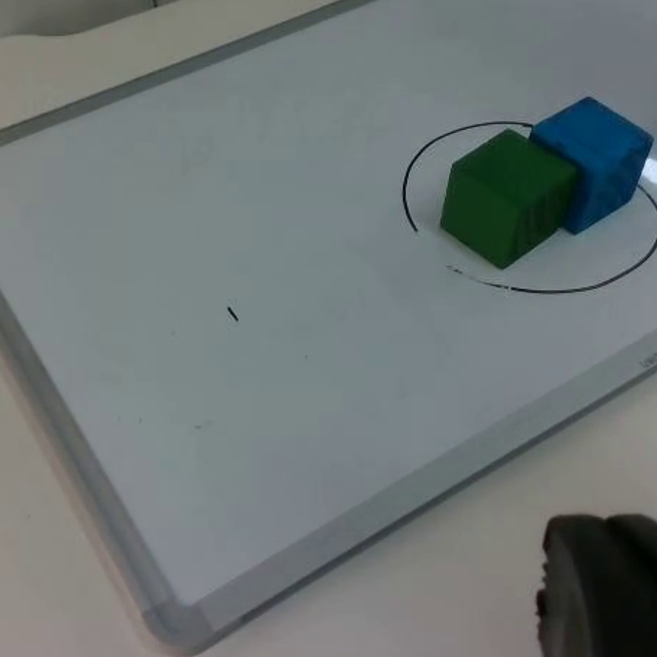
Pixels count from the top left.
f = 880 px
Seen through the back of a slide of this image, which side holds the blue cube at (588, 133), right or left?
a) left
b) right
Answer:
a) left
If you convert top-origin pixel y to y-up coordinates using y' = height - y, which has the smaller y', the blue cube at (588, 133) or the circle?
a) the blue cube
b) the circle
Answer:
b) the circle
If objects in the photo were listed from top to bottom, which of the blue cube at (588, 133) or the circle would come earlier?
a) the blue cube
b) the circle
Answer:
a) the blue cube
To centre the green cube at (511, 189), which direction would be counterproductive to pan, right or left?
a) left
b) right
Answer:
a) left
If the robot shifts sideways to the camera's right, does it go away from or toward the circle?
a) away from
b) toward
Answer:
b) toward
